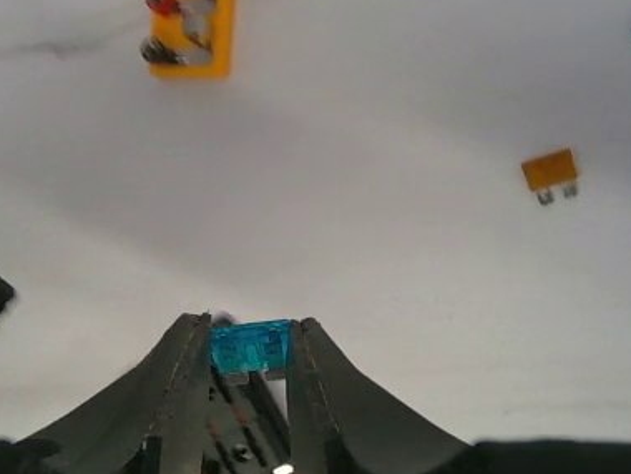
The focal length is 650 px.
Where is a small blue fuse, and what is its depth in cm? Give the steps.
Pixel: (251, 346)
Endpoints: (250, 322), (253, 371)
Size in pixels = √((253 − 250)² + (371 − 322)²) = 49 px
Actual size ≈ 1.0 cm
Depth = focal length × actual size ÷ size in pixels = 650 × 1.0 ÷ 49 = 13.3 cm
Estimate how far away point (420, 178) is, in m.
0.28
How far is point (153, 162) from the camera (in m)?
0.32
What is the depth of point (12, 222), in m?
0.35
